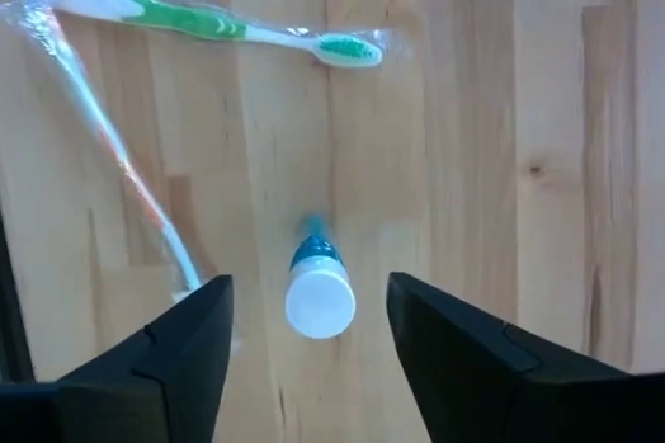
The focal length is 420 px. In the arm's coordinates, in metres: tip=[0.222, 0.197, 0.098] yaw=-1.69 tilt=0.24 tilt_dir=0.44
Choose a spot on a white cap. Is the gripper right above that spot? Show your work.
White cap: at (320, 300)
Going straight down, the gripper lands at: (322, 271)
Gap right in the picture ≈ 0.000 m
Gap up in the picture ≈ -0.009 m
Picture right, in the arm's axes = (cos(yaw), sin(yaw)) = (cos(-1.69), sin(-1.69)) = (-0.119, -0.993)
Picture up, in the arm's axes = (-sin(yaw), cos(yaw)) = (0.993, -0.119)
Move = gap right × picture right + gap up × picture up = 0.000 × (-0.119, -0.993) + (-0.009) × (0.993, -0.119) = (-0.009, 0.001) m
New position = tip + move = (0.222, 0.197) + (-0.009, 0.001) = (0.213, 0.198) m
Distance to move = √((-0.009)² + 0.001²) = 0.009 m
Lined up (within 0.02 m)? 0.009 < 0.02, so yes
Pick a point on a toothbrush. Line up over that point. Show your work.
Toothbrush: at (345, 51)
Going straight down, the gripper lands at: (322, 271)
Gap right in the picture ≈ 0.008 m
Gap up in the picture ≈ 0.089 m
Picture right, in the arm's axes = (cos(yaw), sin(yaw)) = (cos(-1.69), sin(-1.69)) = (-0.119, -0.993)
Picture up, in the arm's axes = (-sin(yaw), cos(yaw)) = (0.993, -0.119)
Move = gap right × picture right + gap up × picture up = 0.008 × (-0.119, -0.993) + 0.089 × (0.993, -0.119) = (0.087, -0.019) m
New position = tip + move = (0.222, 0.197) + (0.087, -0.019) = (0.309, 0.178) m
Distance to move = √(0.087² + (-0.019)²) = 0.089 m
Lined up to begin with (within 0.02 m)? 0.089 ≥ 0.02, so no
